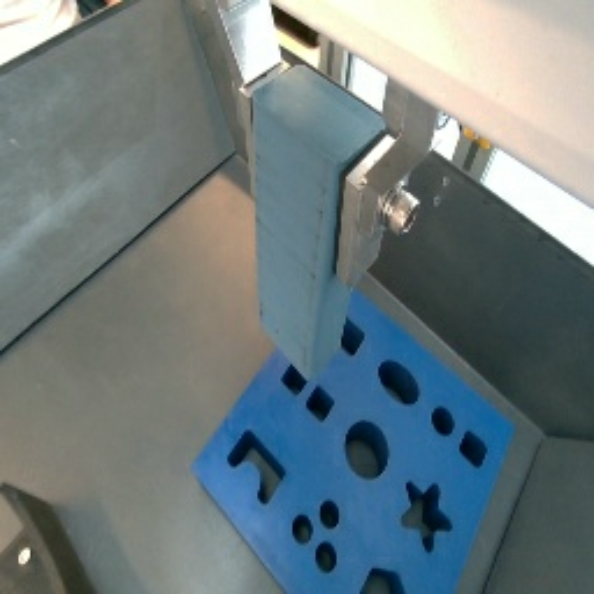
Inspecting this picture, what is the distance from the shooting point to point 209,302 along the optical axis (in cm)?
47.5

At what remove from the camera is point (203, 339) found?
1.484ft

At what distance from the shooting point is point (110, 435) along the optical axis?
1.317 ft

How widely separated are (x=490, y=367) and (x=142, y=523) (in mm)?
405

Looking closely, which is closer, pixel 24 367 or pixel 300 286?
pixel 300 286

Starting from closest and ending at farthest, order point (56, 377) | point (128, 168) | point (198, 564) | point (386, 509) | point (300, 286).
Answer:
point (300, 286), point (386, 509), point (198, 564), point (56, 377), point (128, 168)

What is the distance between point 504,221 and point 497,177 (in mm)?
112

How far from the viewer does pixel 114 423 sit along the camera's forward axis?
16.02 inches

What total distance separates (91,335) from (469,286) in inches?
18.05

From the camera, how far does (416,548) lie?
12.30 inches

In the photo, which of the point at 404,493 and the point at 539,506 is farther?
the point at 539,506

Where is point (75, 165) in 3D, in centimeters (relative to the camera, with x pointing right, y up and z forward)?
(-28.5, 13.0, 47.6)

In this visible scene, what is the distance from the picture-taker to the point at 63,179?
0.47 m

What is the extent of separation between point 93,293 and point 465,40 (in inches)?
20.04

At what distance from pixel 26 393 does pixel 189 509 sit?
225 mm

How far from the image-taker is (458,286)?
0.42 meters

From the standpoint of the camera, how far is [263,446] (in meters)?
0.35

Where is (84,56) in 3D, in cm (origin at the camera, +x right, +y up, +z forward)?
(-27.4, 24.0, 47.8)

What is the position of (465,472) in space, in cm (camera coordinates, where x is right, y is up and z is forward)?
(16.5, -12.4, 33.9)

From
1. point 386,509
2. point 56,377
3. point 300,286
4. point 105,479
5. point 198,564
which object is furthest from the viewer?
point 56,377

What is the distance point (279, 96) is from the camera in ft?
0.39

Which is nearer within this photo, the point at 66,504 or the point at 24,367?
the point at 66,504

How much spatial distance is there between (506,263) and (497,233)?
0.085 feet
